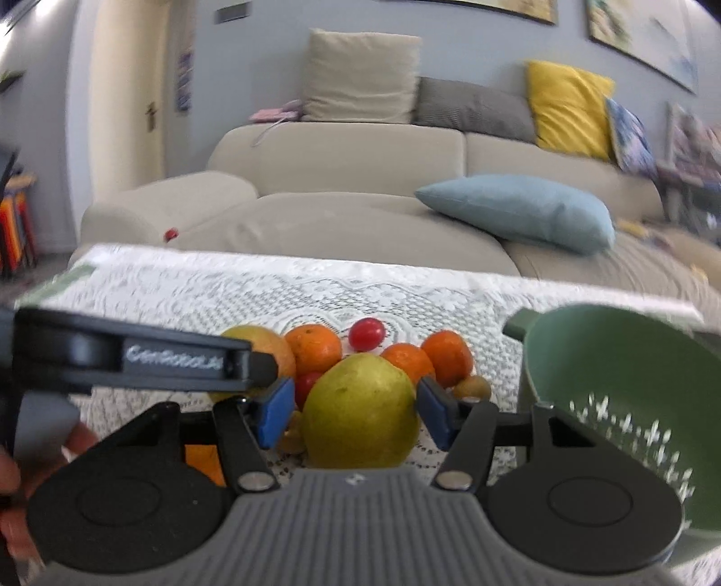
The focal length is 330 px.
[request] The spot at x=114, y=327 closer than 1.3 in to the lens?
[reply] No.
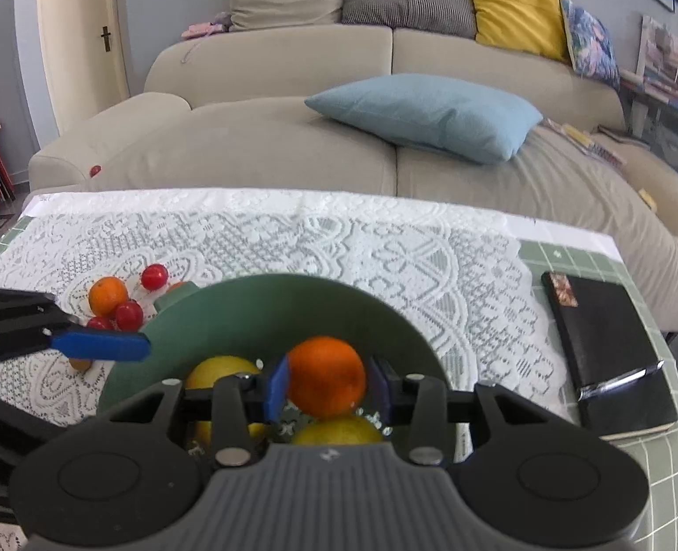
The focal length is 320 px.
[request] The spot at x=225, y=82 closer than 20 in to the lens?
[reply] No.
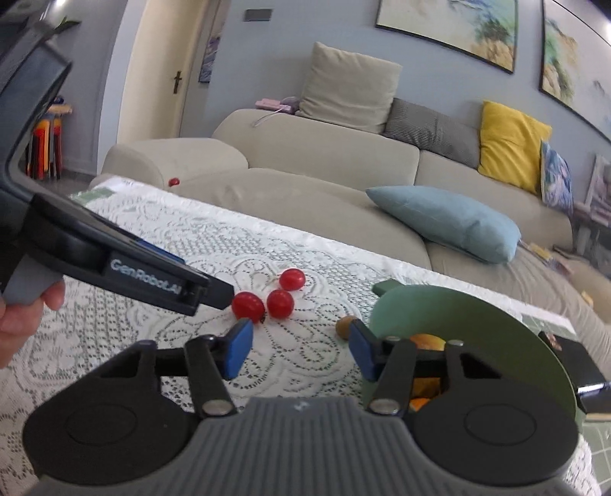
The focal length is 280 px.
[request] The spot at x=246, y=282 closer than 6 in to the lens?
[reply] No.
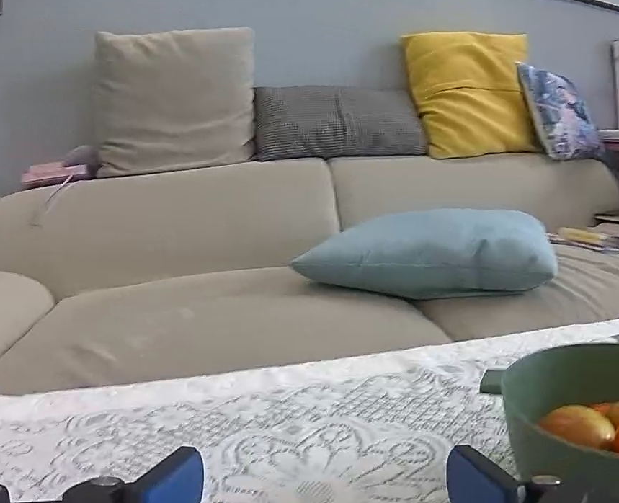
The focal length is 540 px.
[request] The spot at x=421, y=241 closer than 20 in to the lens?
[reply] No.
